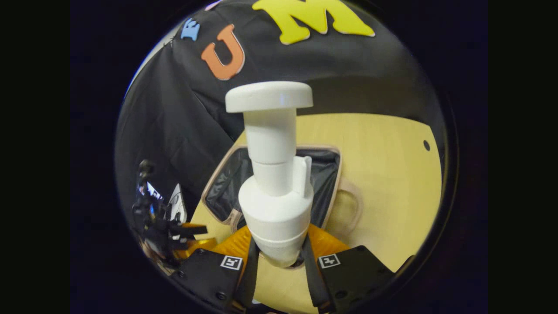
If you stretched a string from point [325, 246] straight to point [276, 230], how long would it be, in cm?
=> Best guess: 4.8 cm.
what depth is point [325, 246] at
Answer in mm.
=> The camera is 90 mm from point [325, 246].
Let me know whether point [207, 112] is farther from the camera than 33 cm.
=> Yes.
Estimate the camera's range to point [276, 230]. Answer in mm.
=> Depth: 75 mm.
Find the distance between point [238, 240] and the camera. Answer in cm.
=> Somewhere near 10.1 cm.
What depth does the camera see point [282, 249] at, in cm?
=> Depth: 9.2 cm.
